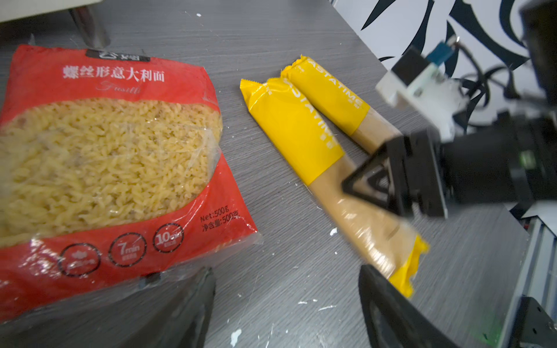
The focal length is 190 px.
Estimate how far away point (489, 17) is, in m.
0.38
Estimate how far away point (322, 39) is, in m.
0.45
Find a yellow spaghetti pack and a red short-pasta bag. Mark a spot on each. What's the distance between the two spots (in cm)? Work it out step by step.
Yellow spaghetti pack: pixel (383, 238), depth ≈ 21.9 cm
Red short-pasta bag: pixel (120, 197), depth ≈ 14.8 cm
Offset in the image plane ≈ 24.3 cm
Depth offset = 21.9 - 14.8 = 7.1 cm
Total distance = √(offset in the image plane² + depth offset²) = √(24.3² + 7.1²) = 25.3 cm
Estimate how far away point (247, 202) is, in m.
0.21
